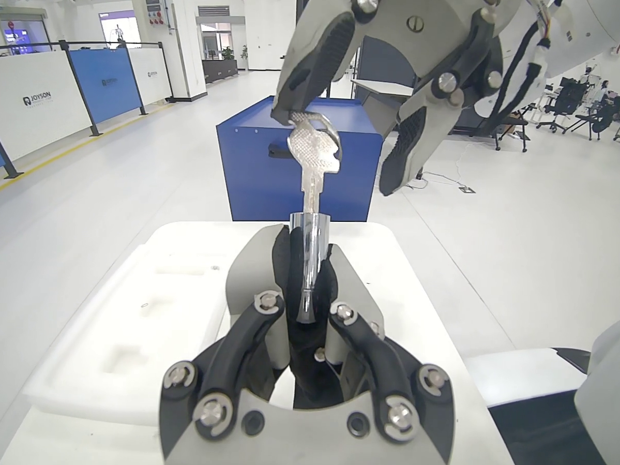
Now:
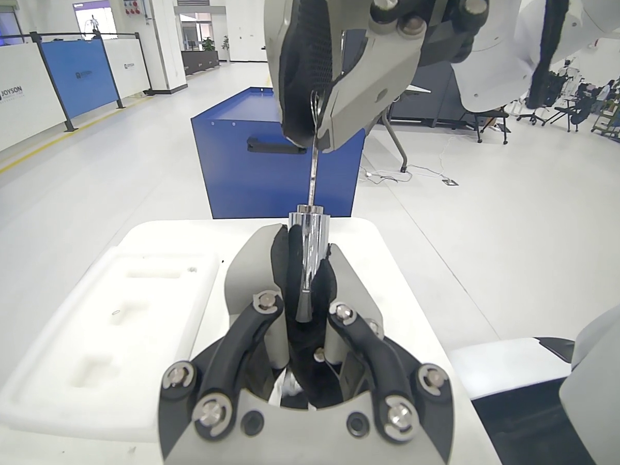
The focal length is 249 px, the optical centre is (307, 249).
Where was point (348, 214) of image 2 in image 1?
[364, 219]
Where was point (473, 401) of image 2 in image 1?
[490, 409]
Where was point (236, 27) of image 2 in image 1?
[254, 36]
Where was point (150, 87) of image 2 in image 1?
[171, 94]
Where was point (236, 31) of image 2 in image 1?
[254, 41]
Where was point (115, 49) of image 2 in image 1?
[139, 58]
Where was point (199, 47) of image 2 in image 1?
[219, 56]
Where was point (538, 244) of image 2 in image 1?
[558, 254]
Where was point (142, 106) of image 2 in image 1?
[164, 113]
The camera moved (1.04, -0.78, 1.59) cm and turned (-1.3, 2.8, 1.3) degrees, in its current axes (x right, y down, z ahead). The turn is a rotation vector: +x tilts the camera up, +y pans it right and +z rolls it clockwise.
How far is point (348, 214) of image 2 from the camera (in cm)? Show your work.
Same point in image 1: (364, 219)
Lens distortion: small
Corrected for the turn = (364, 219) rotated by (1.3, -2.8, -1.3) degrees = (351, 212)
Parallax in x = 351 - 348 = 3 px, too small to triangulate
Depth ≈ 70.7 cm
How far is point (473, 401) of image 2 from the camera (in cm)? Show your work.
Same point in image 1: (490, 409)
Lens distortion: too large to triangulate
Depth ≈ 54.4 cm
